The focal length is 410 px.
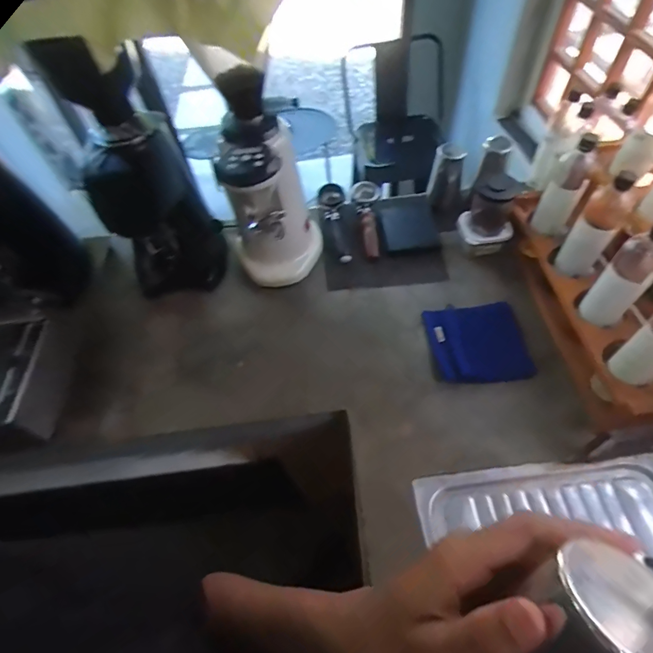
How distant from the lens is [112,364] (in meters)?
1.069

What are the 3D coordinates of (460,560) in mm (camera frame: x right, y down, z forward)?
(74, 129, 225)

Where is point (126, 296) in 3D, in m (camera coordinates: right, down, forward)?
(-0.508, -0.075, 1.040)

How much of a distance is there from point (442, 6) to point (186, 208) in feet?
4.072

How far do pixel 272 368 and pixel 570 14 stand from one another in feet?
3.863

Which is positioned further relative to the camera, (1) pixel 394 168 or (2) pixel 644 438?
(1) pixel 394 168

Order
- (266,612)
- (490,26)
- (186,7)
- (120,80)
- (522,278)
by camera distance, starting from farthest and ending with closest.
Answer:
1. (490,26)
2. (522,278)
3. (120,80)
4. (186,7)
5. (266,612)

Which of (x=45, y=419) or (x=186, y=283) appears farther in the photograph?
(x=186, y=283)

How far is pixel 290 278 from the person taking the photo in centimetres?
97.4

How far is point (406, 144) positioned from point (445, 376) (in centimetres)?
119.0

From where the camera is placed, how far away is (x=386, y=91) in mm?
1527

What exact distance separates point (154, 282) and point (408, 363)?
0.640m

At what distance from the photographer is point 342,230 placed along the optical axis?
41.76 inches

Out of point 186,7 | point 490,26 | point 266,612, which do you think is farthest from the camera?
point 490,26

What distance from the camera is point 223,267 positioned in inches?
42.40

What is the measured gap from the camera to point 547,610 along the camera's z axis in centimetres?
18.4

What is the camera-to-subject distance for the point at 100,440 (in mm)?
780

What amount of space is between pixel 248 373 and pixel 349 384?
0.215 meters

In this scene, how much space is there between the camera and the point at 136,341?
1066 mm

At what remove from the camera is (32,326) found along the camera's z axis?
0.859m

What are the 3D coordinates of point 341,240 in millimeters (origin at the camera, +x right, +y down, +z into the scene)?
(39, -220, 1043)

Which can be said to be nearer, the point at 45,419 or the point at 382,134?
the point at 45,419

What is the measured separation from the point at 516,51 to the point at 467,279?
745 millimetres
